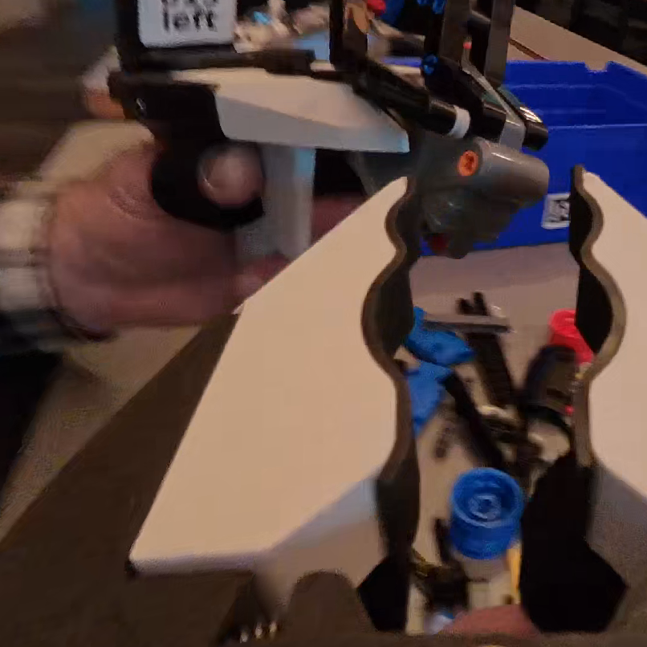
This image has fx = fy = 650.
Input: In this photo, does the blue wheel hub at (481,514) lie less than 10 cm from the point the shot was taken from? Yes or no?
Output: No
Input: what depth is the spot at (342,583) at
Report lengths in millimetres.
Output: 64 mm
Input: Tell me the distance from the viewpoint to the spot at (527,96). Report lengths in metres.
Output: 0.603 m
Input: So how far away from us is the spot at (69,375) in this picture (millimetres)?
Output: 391 mm
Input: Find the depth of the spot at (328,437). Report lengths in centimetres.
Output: 7.8 cm
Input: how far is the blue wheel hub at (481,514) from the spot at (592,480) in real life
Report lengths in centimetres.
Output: 21.8 cm
